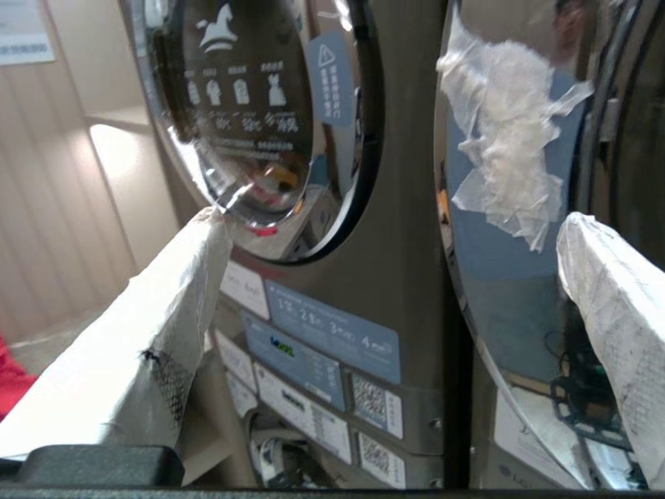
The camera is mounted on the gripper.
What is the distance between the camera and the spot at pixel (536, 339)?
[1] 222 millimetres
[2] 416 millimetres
2
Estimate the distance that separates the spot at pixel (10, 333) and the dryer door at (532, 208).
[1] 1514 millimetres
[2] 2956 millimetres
1
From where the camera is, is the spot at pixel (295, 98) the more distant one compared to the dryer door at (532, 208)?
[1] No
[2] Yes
2
